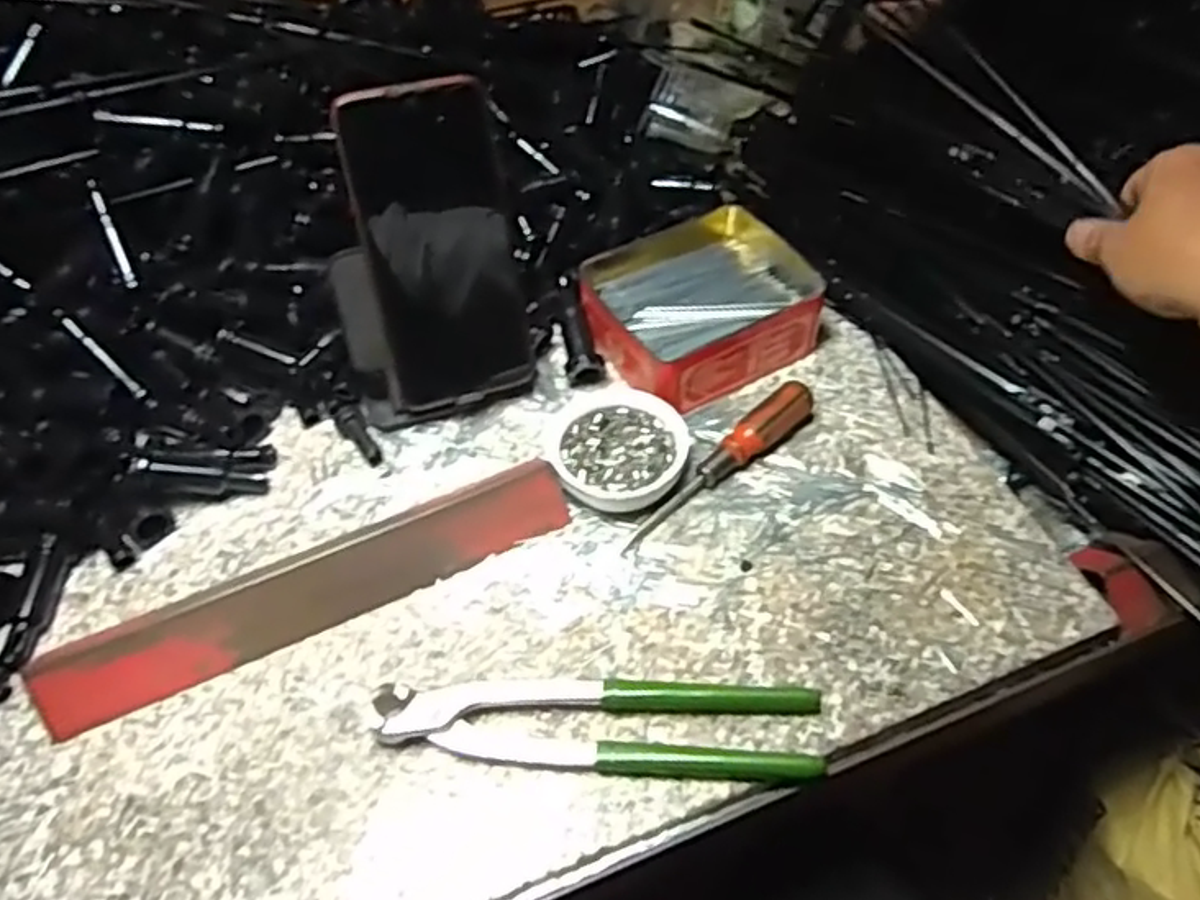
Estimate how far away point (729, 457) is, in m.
0.490
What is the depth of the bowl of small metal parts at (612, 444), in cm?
50.8
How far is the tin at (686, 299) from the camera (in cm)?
56.5
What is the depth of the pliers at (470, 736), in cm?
41.6
